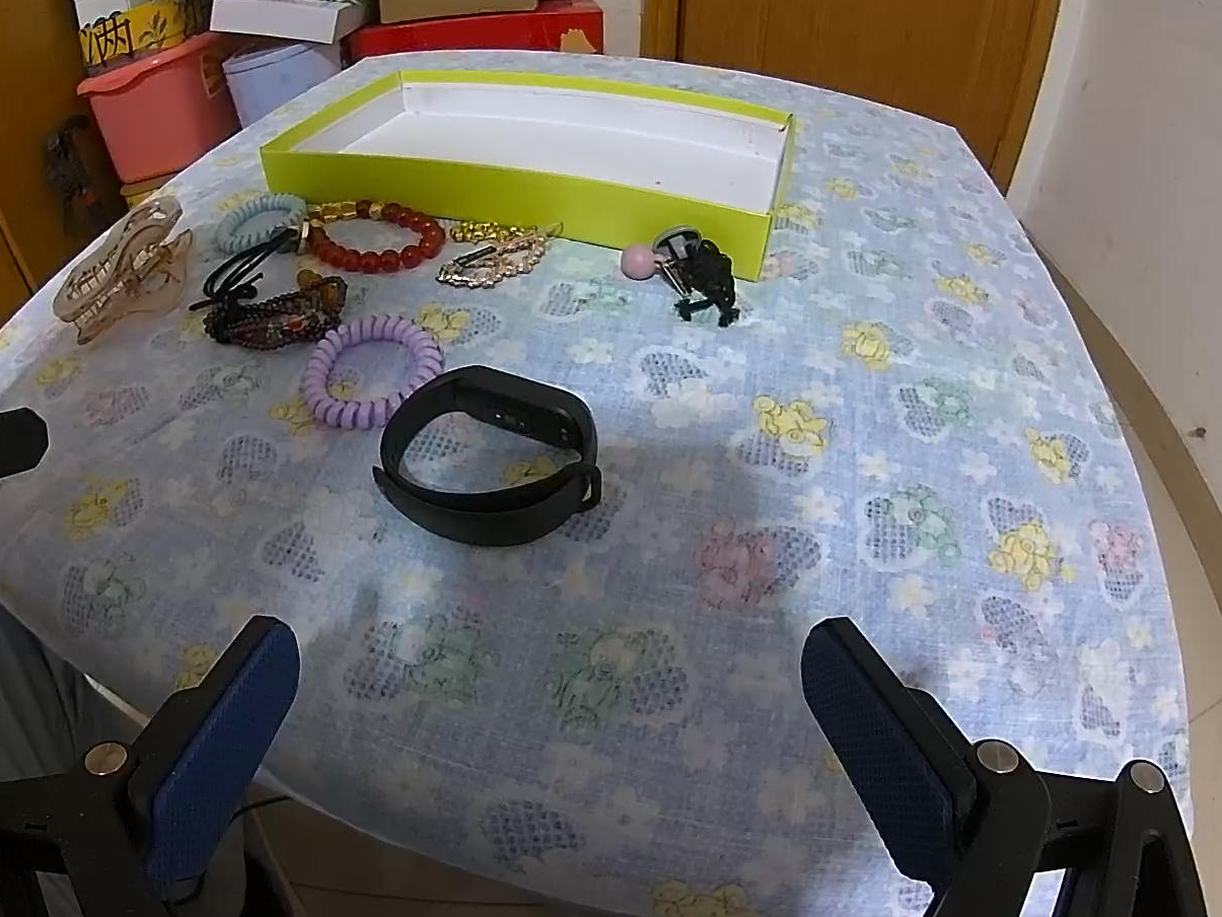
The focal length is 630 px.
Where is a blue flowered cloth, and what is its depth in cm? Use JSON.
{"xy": [580, 719], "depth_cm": 13.9}
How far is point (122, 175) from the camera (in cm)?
79.1
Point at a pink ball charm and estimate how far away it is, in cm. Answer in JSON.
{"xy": [637, 257], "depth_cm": 24.7}
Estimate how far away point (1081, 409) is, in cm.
20.0
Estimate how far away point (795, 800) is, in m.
0.121
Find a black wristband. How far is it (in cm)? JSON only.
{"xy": [501, 518], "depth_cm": 16.3}
